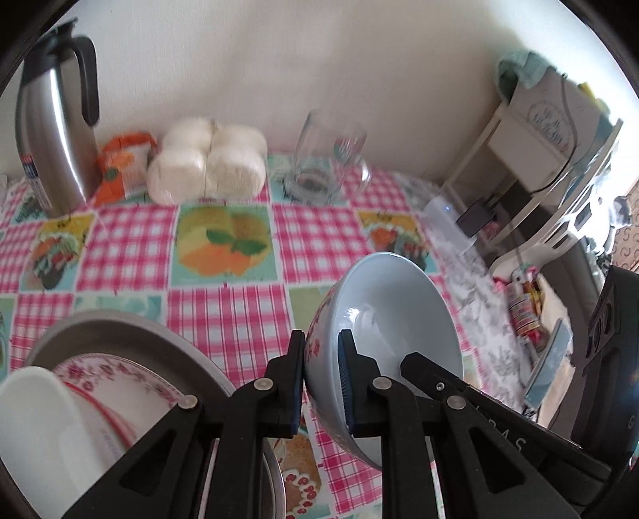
Work out which of the surface at <248, 366> and the grey plate at <132, 331> is closer to the camera.
1) the grey plate at <132, 331>
2) the surface at <248, 366>
Answer:
1)
Work out which of the orange packet at <124, 168> and the pink-flowered plate at <120, 375> is closer to the camera.
1) the orange packet
2) the pink-flowered plate
Answer:
2)
Work out which of the surface at <377, 262> and the light blue bowl at <391, 315> is closer to the camera.
1) the light blue bowl at <391, 315>
2) the surface at <377, 262>
Answer:
2)
Work out which of the surface at <204, 279> and the surface at <437, 260> is closer to the camera.
1) the surface at <437, 260>
2) the surface at <204, 279>
Answer:
2)
Work out which of the surface at <350, 349> and the surface at <511, 285> is closer to the camera.
1) the surface at <511, 285>
2) the surface at <350, 349>
Answer:
2)
